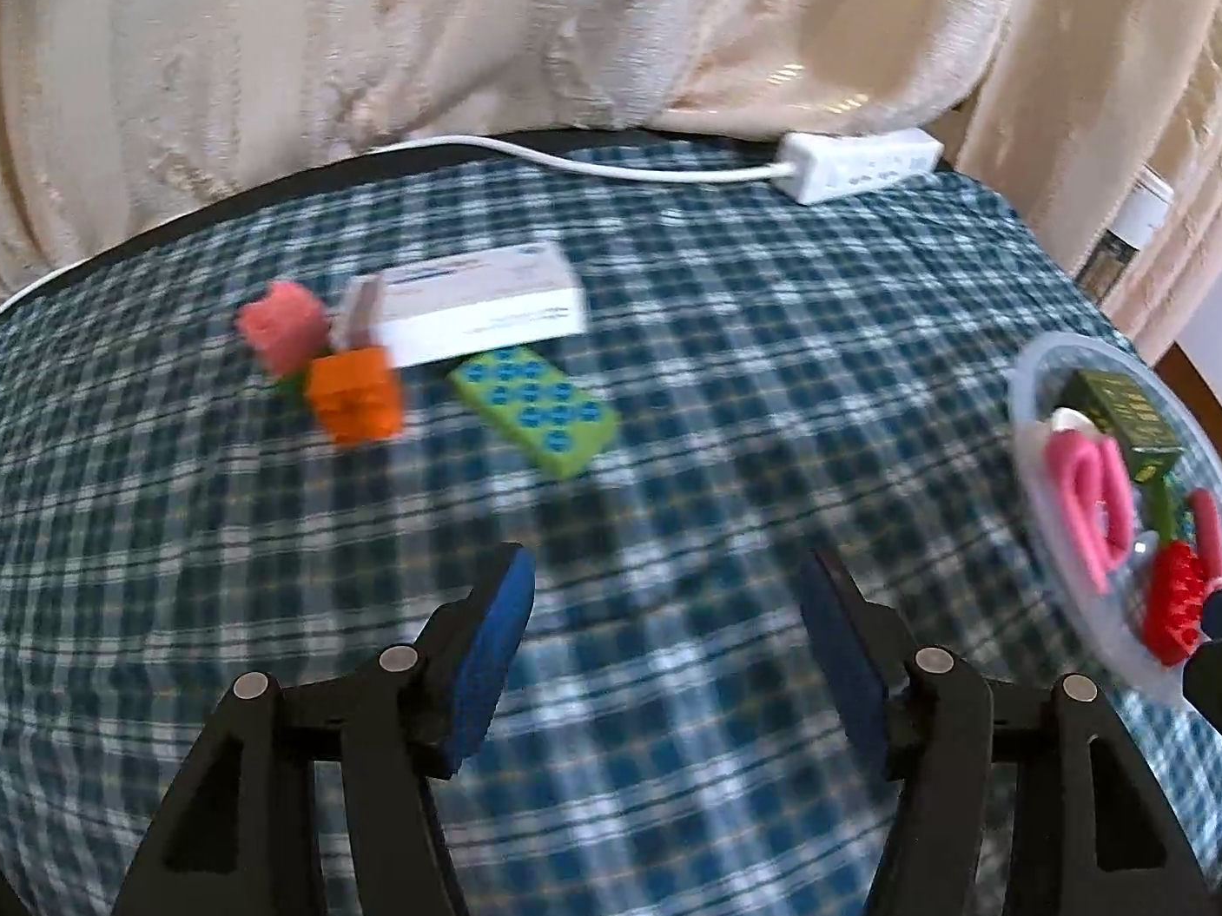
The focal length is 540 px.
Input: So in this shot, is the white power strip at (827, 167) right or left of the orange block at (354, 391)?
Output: right
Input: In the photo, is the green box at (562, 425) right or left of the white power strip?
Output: left
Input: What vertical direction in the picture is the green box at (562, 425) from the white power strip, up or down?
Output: down
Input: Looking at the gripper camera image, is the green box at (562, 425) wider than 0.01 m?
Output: Yes
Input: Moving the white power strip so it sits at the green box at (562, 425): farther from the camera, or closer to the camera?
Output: closer
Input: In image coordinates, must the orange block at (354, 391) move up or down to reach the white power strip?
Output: up
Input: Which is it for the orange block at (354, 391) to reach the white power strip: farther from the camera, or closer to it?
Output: farther
